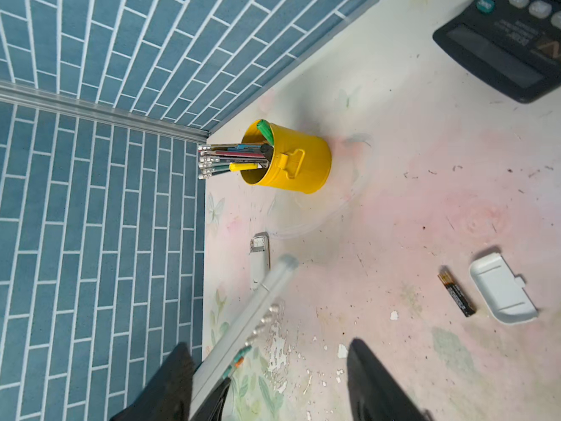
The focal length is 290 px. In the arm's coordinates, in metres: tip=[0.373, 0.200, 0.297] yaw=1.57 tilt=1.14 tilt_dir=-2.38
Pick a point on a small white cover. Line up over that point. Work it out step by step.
Small white cover: at (499, 286)
Where the gripper would land: (531, 301)
Gap right in the image ≈ -0.021 m
Gap up in the image ≈ 0.012 m
Image right, in the arm's axes = (cos(yaw), sin(yaw)) = (cos(1.57), sin(1.57)) = (0.001, 1.000)
Image up, in the arm's axes = (-sin(yaw), cos(yaw)) = (-1.000, 0.001)
Move = gap right · image right + gap up · image up = -0.021 · (0.001, 1.000) + 0.012 · (-1.000, 0.001) = (-0.012, -0.021) m
New position = tip + move = (0.373, 0.200) + (-0.012, -0.021) = (0.361, 0.179) m
Distance to move = √((-0.012)² + (-0.021)²) = 0.024 m
Already lined up (within 0.02 m)? 0.024 ≥ 0.02, so no
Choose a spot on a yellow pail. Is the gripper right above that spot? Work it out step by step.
Yellow pail: at (298, 170)
Where the gripper would land: (531, 301)
Gap right in the image ≈ -0.215 m
Gap up in the image ≈ 0.159 m
Image right, in the arm's axes = (cos(yaw), sin(yaw)) = (cos(1.57), sin(1.57)) = (0.001, 1.000)
Image up, in the arm's axes = (-sin(yaw), cos(yaw)) = (-1.000, 0.001)
Move = gap right · image right + gap up · image up = -0.215 · (0.001, 1.000) + 0.159 · (-1.000, 0.001) = (-0.159, -0.215) m
New position = tip + move = (0.373, 0.200) + (-0.159, -0.215) = (0.214, -0.015) m
Distance to move = √((-0.159)² + (-0.215)²) = 0.267 m
Lined up (within 0.02 m)? 0.267 ≥ 0.02, so no
